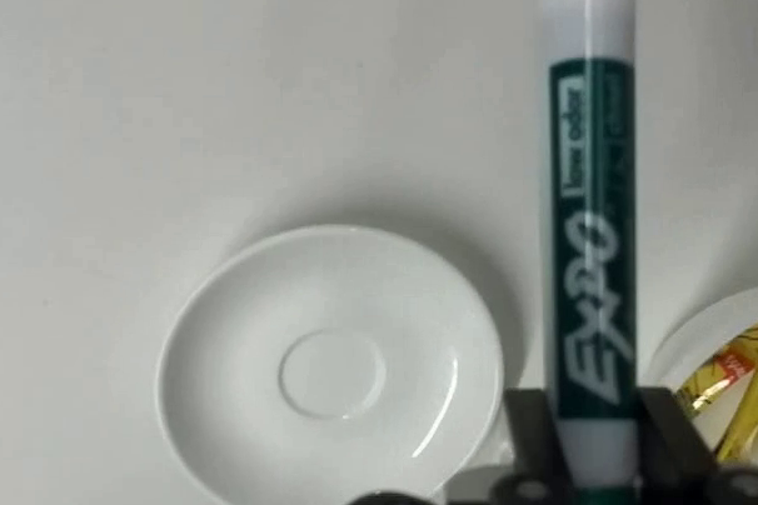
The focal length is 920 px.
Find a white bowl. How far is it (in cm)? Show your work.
Location: (330, 354)
Opposite edges: (158, 418), (492, 326)
Span in the image = √((492 - 158)² + (418 - 326)²) = 346 px
Actual span ≈ 11.6 cm
Depth = focal length · actual span / span in the image = 920 · 11.6 / 346 = 30.8 cm
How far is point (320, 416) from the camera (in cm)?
32.7
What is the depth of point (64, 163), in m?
0.279
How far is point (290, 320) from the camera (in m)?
0.307
